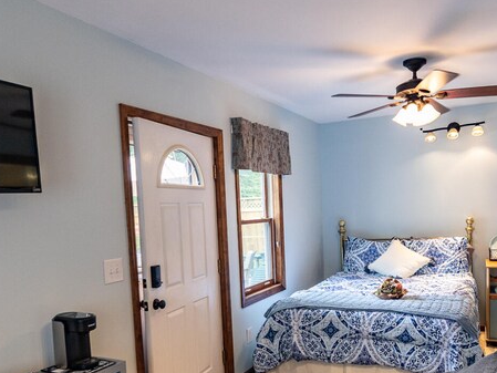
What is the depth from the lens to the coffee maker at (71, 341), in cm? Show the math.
Edge pixels: (73, 311), (73, 370)
Actual size across the line of sight ≈ 28.7 cm
Size in the image = 370 - 311 = 59 px
Focal length ≈ 440 px
Depth = focal length · actual size / size in the image = 440 · 28.7 / 59 = 214.0 cm
